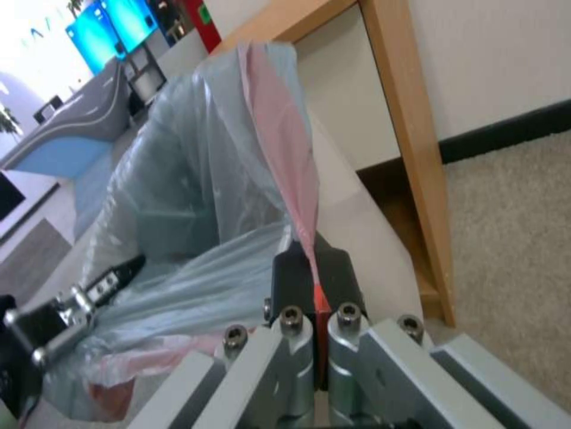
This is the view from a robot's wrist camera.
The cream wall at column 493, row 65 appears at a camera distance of 61.3 centimeters.
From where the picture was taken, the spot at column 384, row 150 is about 38.7 centimeters away.
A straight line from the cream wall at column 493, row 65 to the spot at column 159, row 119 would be 69.9 centimeters long.
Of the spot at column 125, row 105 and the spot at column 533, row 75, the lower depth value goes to the spot at column 533, row 75.
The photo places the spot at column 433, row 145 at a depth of 60.8 centimeters.
